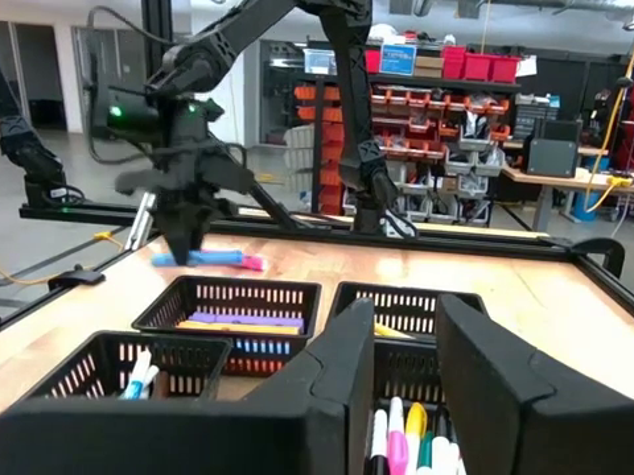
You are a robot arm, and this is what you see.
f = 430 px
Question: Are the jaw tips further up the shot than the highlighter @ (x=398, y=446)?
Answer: Yes.

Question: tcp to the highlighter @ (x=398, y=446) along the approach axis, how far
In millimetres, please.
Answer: ~133 mm.

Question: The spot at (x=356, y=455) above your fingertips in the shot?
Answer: No.

